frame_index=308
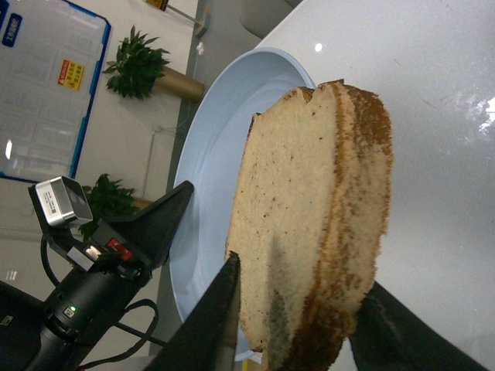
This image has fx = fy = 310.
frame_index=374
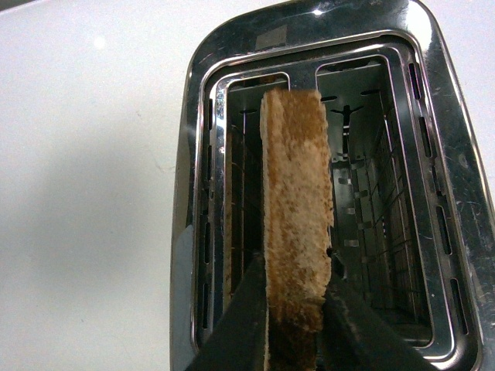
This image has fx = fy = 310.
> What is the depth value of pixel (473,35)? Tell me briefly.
34.6cm or so.
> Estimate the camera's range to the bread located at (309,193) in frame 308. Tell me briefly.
Somewhere near 8.1cm.
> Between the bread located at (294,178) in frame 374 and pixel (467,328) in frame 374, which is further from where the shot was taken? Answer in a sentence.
That's pixel (467,328) in frame 374.
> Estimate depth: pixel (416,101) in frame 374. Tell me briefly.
Roughly 15.3cm from the viewpoint.
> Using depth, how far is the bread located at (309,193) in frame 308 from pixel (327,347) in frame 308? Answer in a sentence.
The distance is about 3.8cm.
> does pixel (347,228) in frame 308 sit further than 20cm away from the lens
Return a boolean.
false
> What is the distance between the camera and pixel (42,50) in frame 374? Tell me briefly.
Roughly 54.4cm.
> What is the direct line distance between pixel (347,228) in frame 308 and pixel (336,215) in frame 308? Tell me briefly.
Around 0.4cm.
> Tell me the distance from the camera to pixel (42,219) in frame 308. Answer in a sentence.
It's roughly 27.1cm from the lens.
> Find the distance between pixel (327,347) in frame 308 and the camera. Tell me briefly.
Estimated at 7.3cm.
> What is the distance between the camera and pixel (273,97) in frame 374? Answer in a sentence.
I'd say 8.6cm.
